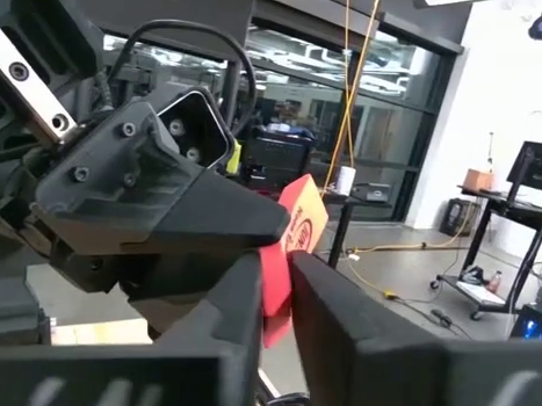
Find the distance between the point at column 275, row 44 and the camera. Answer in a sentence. The range from the camera to the point at column 275, row 44 is 3.84 metres.
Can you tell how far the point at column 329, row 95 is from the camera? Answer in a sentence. From the lens, the point at column 329, row 95 is about 4.32 metres away.
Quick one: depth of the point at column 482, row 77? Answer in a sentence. From the viewpoint of this photo, the point at column 482, row 77 is 4.69 metres away.
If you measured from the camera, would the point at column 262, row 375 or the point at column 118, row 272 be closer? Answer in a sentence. Of the two, the point at column 262, row 375 and the point at column 118, row 272, the one nearest the camera is the point at column 118, row 272.
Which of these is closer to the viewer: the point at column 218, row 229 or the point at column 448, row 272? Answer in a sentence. Of the point at column 448, row 272 and the point at column 218, row 229, the one nearer the lens is the point at column 218, row 229.
